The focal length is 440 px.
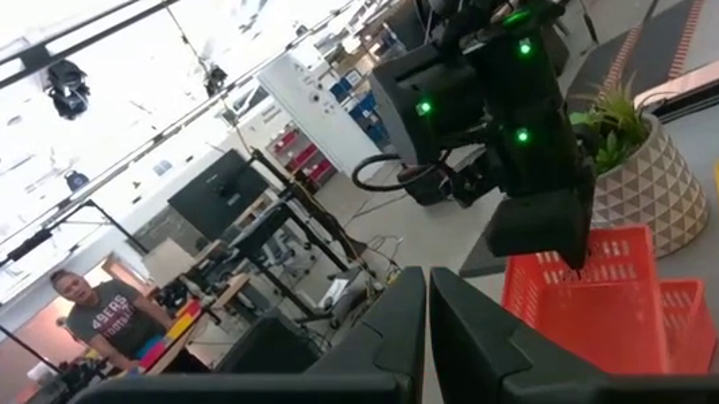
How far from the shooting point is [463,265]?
2.642m

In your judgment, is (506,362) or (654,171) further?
(654,171)

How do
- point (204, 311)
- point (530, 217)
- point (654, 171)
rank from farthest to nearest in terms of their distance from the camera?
1. point (204, 311)
2. point (654, 171)
3. point (530, 217)

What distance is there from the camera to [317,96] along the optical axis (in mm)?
4918

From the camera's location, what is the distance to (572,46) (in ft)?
13.178

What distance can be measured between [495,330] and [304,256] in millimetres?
3826

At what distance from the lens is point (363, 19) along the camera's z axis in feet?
16.395

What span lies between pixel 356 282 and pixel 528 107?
10.702 ft

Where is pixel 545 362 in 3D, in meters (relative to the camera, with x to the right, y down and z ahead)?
(0.026, 0.022, 0.059)

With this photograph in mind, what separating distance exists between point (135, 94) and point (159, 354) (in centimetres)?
266.9

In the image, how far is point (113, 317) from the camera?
272.7cm

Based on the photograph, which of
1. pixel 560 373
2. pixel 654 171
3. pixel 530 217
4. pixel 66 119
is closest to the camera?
pixel 560 373

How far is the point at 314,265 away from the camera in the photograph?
12.658 feet

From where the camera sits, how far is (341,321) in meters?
3.358

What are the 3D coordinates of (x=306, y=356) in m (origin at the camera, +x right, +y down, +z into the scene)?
(-0.323, 0.959, 2.719)

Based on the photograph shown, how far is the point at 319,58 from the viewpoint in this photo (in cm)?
491.1

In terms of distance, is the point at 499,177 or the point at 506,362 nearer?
the point at 506,362

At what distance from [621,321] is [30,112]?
4.523m

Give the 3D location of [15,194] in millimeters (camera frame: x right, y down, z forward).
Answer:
(-2860, -60, 3795)

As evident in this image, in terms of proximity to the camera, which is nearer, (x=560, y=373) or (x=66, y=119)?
(x=560, y=373)

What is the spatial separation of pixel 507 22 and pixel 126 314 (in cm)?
300.6

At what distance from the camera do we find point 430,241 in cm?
330.1

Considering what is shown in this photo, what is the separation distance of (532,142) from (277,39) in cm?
485.0
